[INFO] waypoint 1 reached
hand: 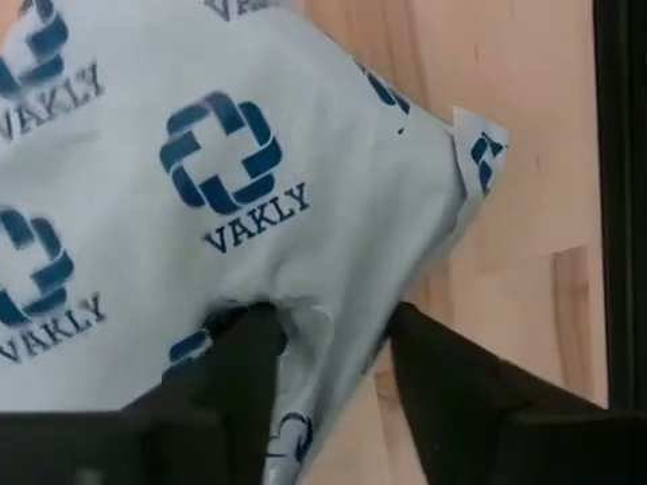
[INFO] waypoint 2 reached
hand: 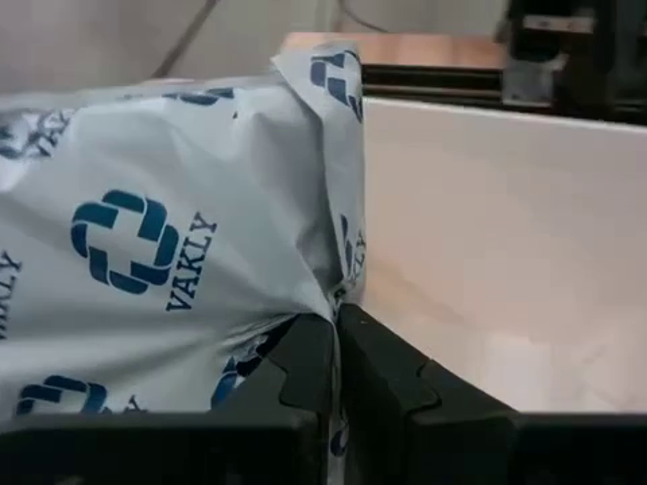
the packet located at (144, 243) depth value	9.3 cm
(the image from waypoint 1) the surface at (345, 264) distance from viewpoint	9.7 cm
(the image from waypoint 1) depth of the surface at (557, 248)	14.8 cm
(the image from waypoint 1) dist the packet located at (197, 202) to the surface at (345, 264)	3.5 cm
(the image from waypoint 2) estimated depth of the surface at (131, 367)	9.8 cm
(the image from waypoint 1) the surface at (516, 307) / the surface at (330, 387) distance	7.9 cm
